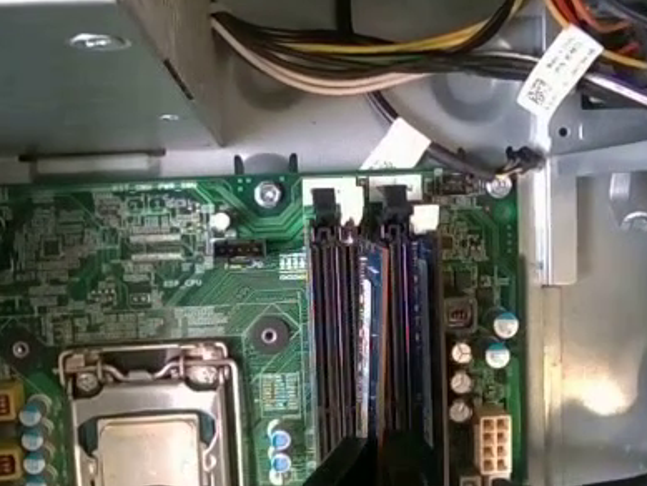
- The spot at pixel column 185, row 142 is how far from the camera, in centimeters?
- 19 cm
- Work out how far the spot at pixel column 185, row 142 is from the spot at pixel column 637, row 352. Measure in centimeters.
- 17 cm
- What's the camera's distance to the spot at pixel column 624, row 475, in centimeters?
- 24 cm
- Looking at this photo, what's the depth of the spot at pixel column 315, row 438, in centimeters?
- 20 cm
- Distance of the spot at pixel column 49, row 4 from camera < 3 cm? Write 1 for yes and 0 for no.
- 0
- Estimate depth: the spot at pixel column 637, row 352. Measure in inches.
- 9 in
